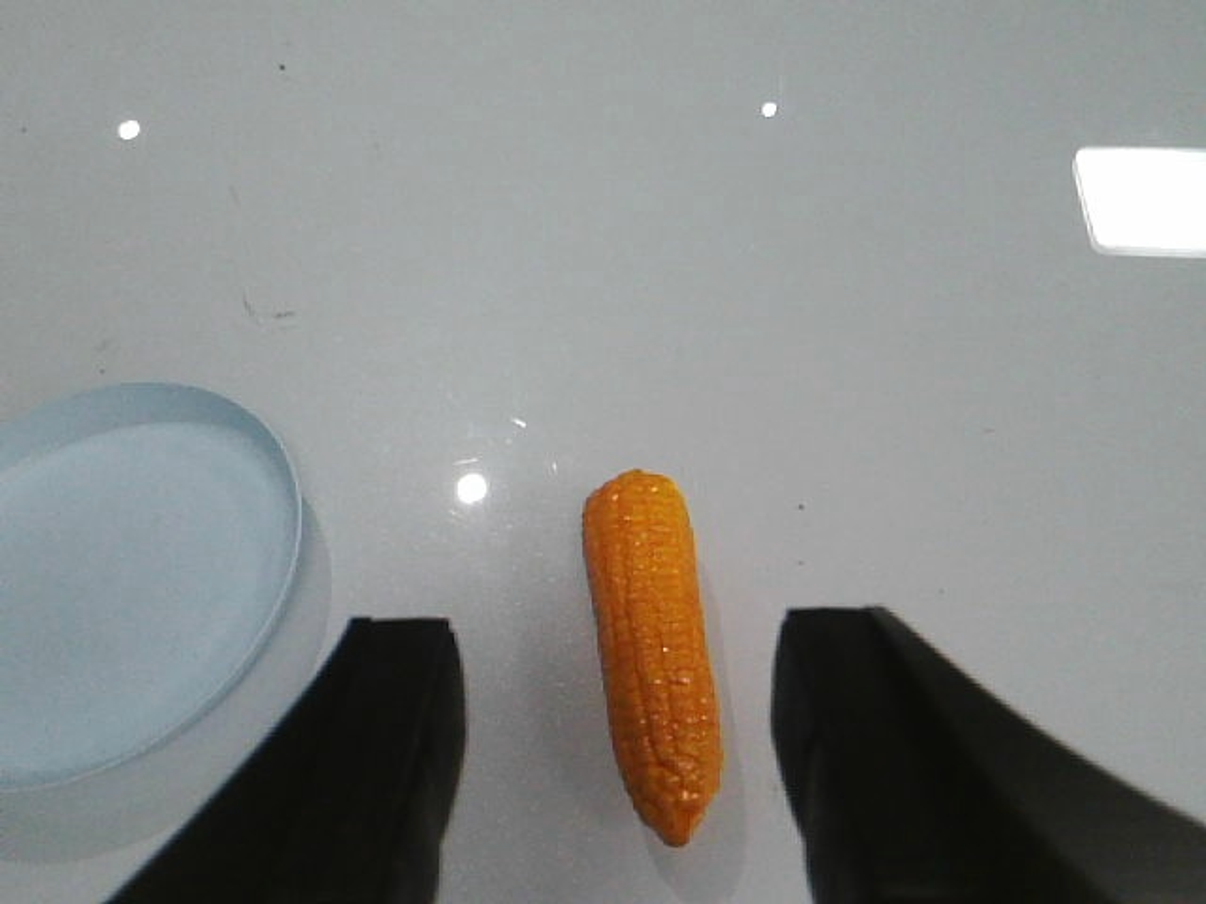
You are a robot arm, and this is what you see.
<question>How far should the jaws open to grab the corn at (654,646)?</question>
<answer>39 millimetres.</answer>
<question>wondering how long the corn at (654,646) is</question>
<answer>135 millimetres.</answer>
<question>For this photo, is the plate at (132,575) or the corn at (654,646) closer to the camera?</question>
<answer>The corn.</answer>
